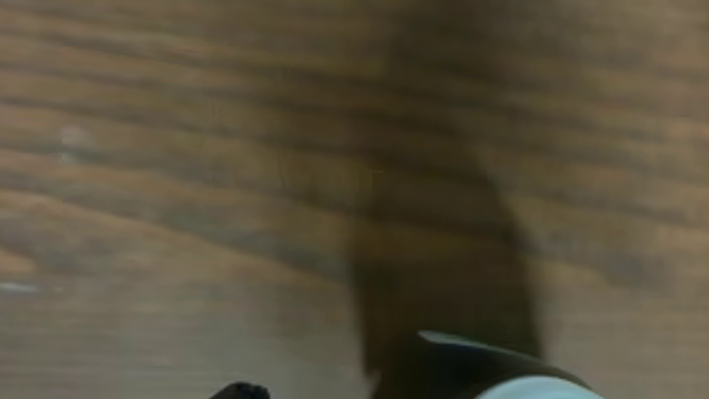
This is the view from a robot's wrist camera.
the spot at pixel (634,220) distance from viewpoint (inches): 8.6
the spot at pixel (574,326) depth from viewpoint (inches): 8.4
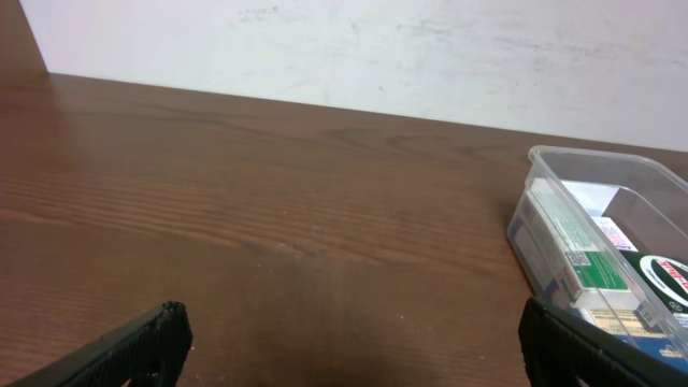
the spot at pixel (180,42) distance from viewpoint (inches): 22.4
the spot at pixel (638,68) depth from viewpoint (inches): 21.3
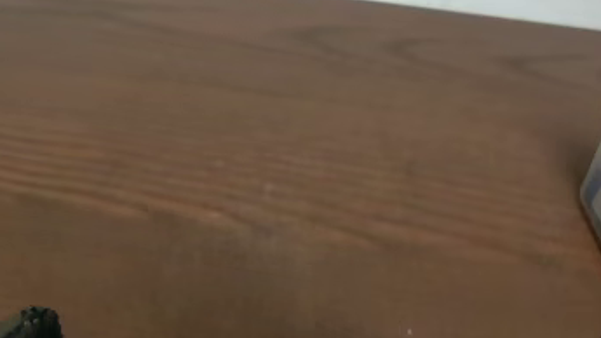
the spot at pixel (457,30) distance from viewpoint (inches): 22.2
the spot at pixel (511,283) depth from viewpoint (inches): 12.6
